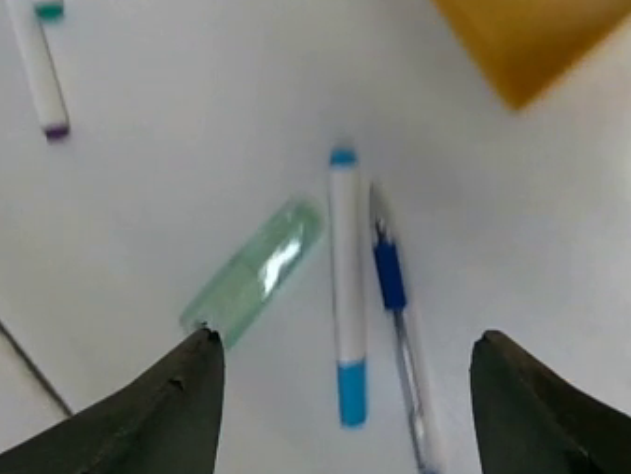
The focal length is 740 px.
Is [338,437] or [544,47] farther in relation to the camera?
[338,437]

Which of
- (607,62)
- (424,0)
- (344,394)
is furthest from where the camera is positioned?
(344,394)

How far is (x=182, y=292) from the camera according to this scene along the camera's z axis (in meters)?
0.36

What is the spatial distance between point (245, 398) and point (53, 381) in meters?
0.11

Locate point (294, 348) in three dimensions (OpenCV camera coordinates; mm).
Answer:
(-9, 51, 339)

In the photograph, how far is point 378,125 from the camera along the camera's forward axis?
1.011ft

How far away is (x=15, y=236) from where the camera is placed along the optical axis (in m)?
0.39

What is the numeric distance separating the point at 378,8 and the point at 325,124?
0.05m

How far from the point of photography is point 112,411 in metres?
0.10

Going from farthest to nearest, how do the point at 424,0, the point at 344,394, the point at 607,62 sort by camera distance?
the point at 344,394, the point at 424,0, the point at 607,62

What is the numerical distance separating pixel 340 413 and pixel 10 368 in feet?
0.61

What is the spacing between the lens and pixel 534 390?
0.10 m

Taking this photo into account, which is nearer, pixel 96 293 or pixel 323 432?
pixel 323 432

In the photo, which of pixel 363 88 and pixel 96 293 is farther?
pixel 96 293

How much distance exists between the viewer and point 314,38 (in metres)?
0.31

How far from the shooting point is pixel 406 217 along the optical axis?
0.31 metres

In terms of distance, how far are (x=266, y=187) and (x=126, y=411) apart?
234 mm

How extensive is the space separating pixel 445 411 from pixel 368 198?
98 millimetres

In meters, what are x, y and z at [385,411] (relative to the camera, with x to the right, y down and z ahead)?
(0.032, 0.078, 0.327)

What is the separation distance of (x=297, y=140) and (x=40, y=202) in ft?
0.47

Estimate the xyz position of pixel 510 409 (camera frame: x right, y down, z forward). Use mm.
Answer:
(30, 27, 112)

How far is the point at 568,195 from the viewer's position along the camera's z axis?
28.4 centimetres

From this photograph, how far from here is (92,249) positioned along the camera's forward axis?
1.217 feet
